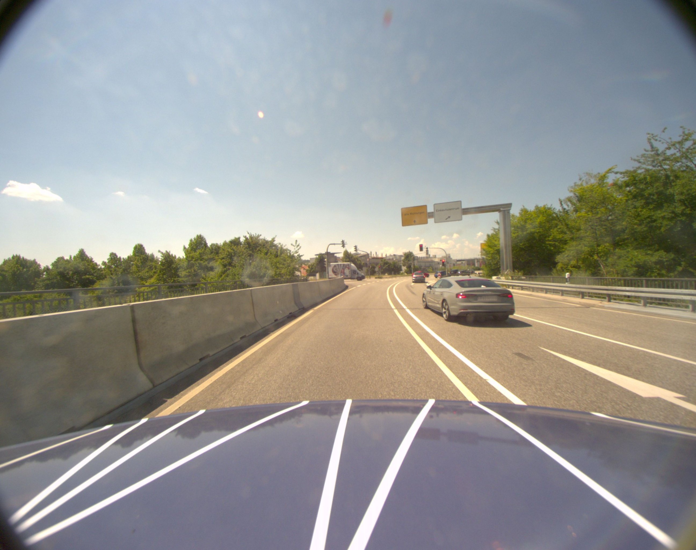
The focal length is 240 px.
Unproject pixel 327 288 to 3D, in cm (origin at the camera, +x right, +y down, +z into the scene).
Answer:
(-148, 70, 1685)

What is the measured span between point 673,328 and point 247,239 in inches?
1168

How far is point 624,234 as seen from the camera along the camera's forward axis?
15435 mm

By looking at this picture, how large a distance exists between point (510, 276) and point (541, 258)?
8.35m

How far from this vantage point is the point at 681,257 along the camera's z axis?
1494 centimetres

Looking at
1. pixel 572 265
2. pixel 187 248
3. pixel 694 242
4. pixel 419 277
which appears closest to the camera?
pixel 694 242

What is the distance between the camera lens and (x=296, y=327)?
25.8 feet

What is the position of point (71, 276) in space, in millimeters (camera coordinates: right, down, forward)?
(-42315, -206, 37279)

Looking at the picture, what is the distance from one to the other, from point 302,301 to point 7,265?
204 ft

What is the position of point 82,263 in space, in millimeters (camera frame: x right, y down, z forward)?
(-43616, -2258, 39871)

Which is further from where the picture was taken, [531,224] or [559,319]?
[531,224]

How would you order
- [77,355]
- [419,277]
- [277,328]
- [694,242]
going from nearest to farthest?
[77,355], [277,328], [694,242], [419,277]

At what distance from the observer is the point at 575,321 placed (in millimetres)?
7485

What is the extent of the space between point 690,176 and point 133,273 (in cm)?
5307

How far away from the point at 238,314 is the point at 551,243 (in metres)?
29.1

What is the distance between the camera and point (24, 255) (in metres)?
42.3

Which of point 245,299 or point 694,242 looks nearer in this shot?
point 245,299

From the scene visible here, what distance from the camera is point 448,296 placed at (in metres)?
7.48

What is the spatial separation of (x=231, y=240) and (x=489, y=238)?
29.4 meters

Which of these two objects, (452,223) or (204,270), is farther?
(204,270)

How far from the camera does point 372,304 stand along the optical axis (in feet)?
39.4

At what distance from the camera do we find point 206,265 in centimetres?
3389

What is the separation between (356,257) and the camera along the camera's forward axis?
71.0 meters
